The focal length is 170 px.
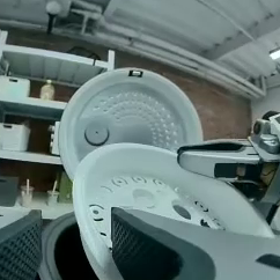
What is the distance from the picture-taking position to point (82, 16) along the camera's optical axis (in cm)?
164.5

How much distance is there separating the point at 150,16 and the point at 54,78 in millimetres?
1512

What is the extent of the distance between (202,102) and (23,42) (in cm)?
287.3

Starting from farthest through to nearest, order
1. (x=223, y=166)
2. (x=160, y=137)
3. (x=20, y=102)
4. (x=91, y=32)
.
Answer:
(x=91, y=32) > (x=20, y=102) > (x=160, y=137) > (x=223, y=166)

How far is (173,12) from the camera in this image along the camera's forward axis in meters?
1.997

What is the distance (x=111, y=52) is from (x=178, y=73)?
1647 millimetres

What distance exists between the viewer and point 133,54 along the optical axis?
235.2 centimetres

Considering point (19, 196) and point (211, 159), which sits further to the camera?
point (19, 196)

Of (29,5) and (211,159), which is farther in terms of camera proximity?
(29,5)

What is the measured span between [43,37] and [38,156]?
5.001 feet

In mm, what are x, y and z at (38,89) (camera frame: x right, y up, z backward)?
(-1054, 545, -1598)

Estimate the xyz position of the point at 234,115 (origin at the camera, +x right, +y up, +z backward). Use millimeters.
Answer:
(1914, 460, -3592)

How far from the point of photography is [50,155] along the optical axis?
1.172 metres

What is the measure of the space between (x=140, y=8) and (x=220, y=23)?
1134 mm

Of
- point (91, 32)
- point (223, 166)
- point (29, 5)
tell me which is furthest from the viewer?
point (91, 32)

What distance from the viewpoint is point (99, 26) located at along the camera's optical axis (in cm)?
172.1

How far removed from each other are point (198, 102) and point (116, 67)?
1542 millimetres

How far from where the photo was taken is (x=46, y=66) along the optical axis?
4.317 ft

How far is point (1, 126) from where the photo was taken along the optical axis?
1.048 metres

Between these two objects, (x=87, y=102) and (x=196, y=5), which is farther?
(x=196, y=5)

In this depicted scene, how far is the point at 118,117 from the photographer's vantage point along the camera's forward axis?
0.324m

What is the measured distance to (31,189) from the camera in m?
1.115

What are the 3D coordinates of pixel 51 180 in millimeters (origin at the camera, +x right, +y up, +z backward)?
(-882, -436, -1630)
